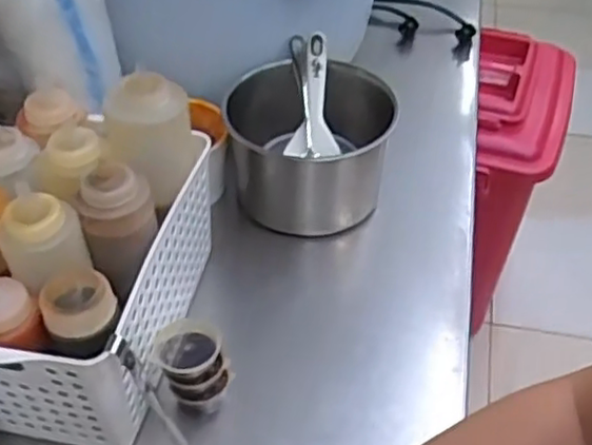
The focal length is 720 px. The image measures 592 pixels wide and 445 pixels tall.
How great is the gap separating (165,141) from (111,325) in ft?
0.55

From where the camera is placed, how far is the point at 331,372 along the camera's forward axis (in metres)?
0.64

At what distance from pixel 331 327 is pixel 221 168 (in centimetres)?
21.2

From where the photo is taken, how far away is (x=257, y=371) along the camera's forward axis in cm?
62.8

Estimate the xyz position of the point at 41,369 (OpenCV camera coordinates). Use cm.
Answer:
(-17.3, 10.0, 48.9)

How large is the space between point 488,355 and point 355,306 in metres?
1.14

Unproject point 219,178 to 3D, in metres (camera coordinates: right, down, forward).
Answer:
(-0.082, -0.047, 0.775)

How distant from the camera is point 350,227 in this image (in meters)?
0.77

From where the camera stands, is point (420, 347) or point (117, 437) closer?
point (117, 437)

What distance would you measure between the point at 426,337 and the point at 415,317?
26 millimetres

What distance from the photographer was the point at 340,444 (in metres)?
0.58

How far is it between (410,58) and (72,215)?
0.71m

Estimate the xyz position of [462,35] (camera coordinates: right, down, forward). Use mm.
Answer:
(244, -273, 1062)

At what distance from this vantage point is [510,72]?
149.3 cm

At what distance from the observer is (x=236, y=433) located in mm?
582

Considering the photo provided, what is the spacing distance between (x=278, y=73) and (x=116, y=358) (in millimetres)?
416

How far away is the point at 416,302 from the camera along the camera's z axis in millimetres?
713

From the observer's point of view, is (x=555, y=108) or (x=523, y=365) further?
(x=523, y=365)

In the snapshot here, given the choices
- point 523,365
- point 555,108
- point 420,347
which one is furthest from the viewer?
point 523,365

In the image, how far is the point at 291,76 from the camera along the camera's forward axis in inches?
31.54

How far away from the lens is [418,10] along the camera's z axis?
3.548ft

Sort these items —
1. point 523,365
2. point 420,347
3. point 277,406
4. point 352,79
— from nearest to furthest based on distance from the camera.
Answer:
point 277,406
point 420,347
point 352,79
point 523,365
